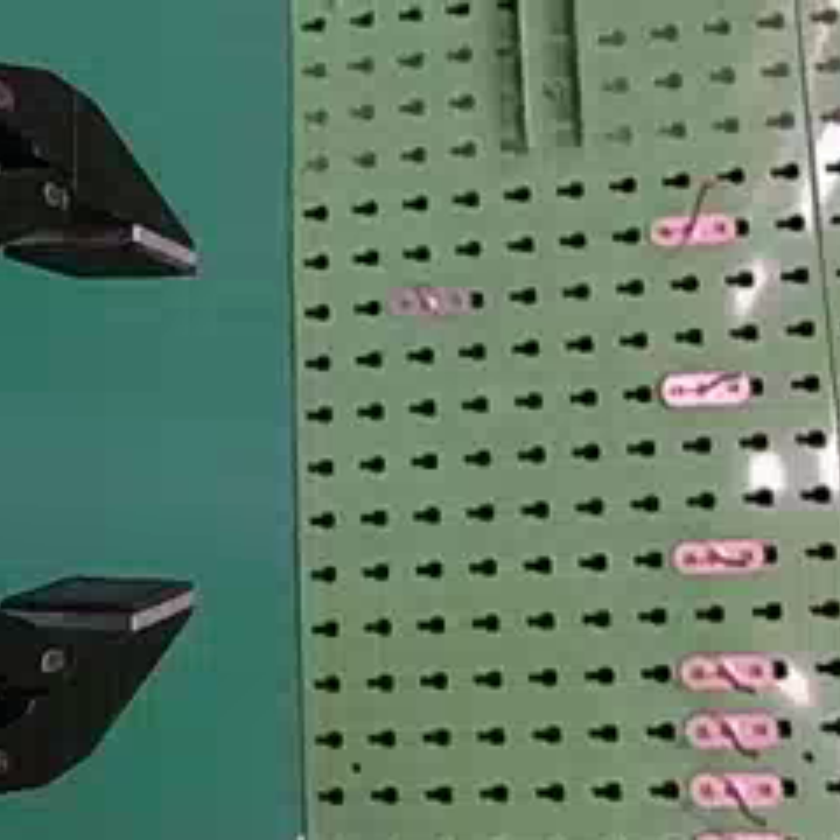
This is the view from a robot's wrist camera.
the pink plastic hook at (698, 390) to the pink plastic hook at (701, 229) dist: 14.8 cm.
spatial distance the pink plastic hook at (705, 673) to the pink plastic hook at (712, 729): 4.7 cm.
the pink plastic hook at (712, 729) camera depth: 63.9 cm.
